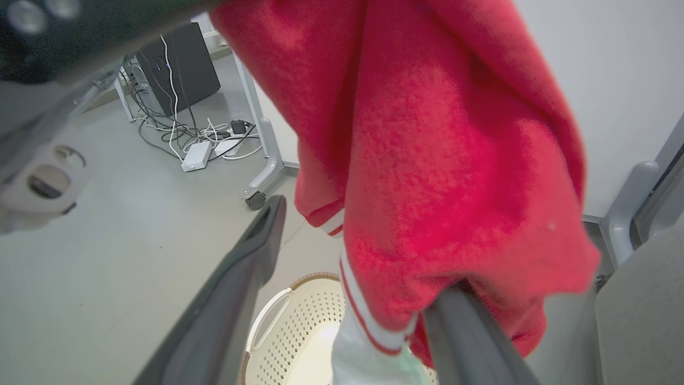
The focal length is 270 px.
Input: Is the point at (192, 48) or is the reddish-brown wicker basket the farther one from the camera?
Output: No reddish-brown wicker basket in view
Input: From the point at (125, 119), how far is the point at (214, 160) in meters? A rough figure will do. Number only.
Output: 1.11
